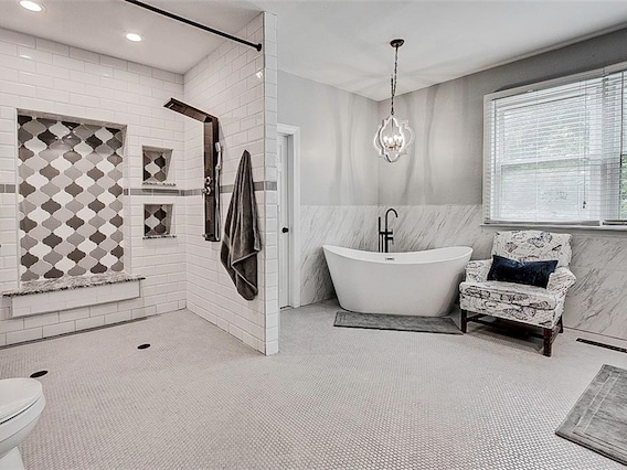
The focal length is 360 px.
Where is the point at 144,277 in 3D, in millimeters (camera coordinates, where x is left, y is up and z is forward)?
(1831, -459, 3781)

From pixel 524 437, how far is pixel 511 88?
3467mm

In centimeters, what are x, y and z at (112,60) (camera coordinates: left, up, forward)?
(207, 179, 358)

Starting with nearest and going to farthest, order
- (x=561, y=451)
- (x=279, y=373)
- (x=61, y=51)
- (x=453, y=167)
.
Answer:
(x=561, y=451) < (x=279, y=373) < (x=61, y=51) < (x=453, y=167)

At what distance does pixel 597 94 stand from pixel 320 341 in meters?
3.44

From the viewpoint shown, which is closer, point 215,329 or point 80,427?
point 80,427

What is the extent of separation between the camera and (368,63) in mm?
3894

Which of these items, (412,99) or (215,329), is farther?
(412,99)

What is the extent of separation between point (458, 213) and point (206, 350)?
3273 millimetres

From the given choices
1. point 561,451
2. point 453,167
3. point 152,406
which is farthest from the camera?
point 453,167

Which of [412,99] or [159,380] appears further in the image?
[412,99]

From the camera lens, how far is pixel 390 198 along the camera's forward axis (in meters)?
5.12

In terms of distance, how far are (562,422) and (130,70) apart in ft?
15.3

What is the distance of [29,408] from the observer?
1382 millimetres

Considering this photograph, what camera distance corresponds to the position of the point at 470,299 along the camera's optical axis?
338cm

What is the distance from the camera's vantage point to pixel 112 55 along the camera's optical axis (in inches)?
140

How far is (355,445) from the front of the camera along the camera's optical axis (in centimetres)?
180

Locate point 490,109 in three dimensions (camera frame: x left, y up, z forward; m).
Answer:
(-1.99, 1.41, 4.05)

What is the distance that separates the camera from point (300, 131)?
429 centimetres

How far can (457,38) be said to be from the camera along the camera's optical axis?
334 centimetres

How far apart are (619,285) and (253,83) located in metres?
3.71

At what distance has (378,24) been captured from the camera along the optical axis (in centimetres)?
307

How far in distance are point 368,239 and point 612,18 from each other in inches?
131
